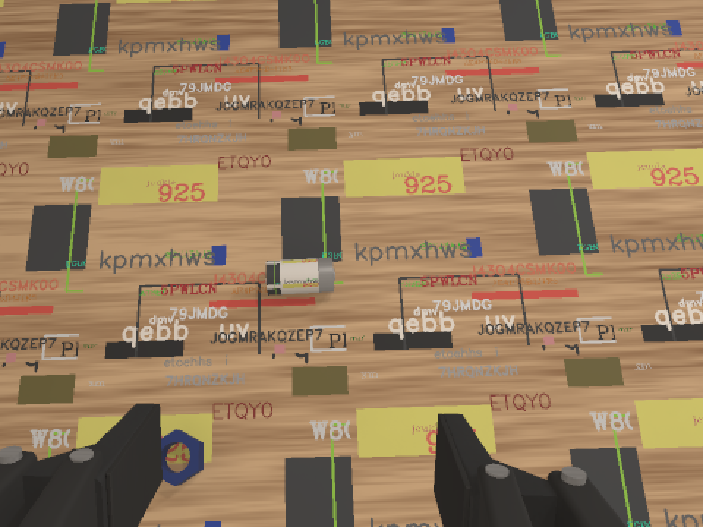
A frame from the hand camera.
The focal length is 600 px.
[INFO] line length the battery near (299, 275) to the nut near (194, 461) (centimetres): 14.8
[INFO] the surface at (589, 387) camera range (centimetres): 44.6
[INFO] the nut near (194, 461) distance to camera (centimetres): 39.9
